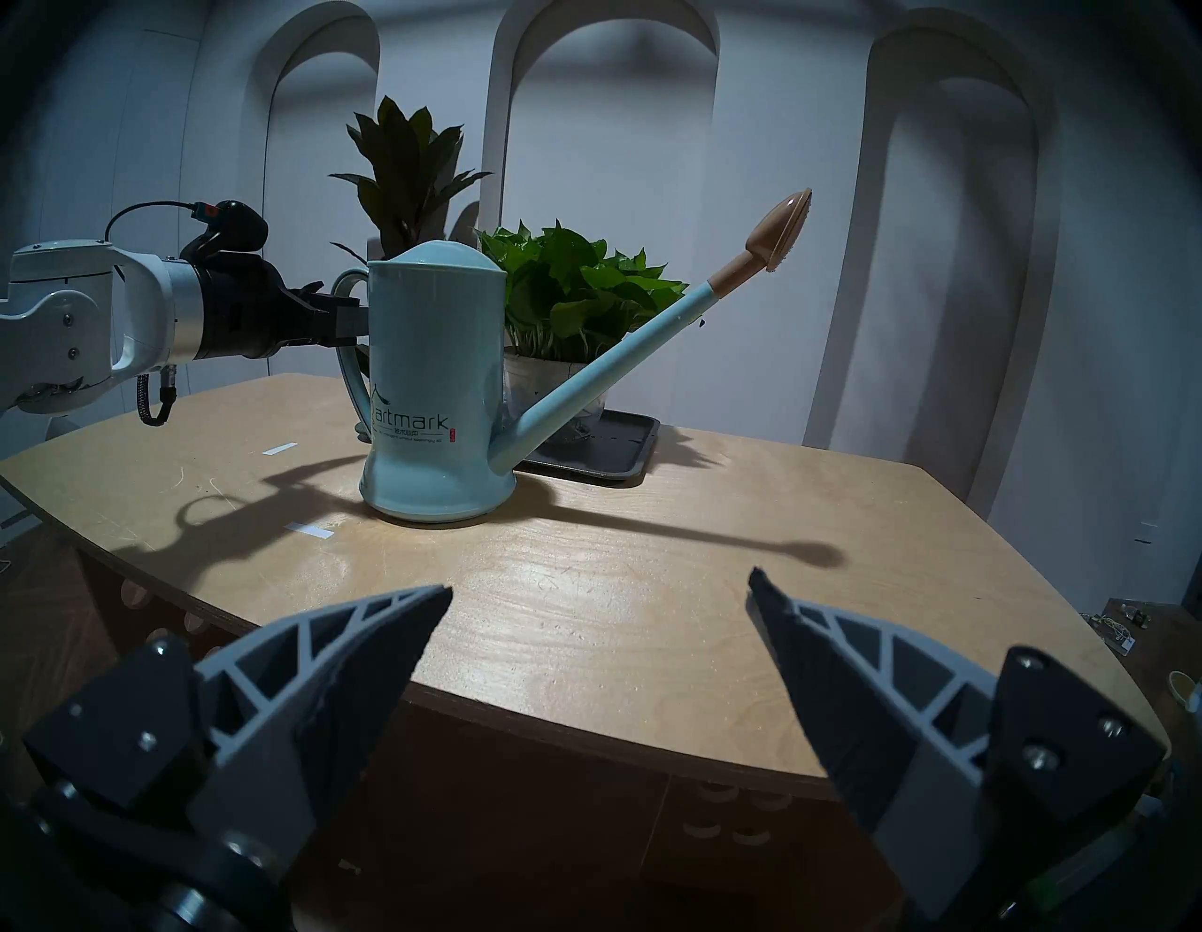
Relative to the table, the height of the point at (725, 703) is 0.0 centimetres.
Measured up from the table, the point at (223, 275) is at 20.0 centimetres.
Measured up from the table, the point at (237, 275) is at 20.0 centimetres.
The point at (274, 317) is 16.8 centimetres above the table.
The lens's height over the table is 19.9 centimetres.
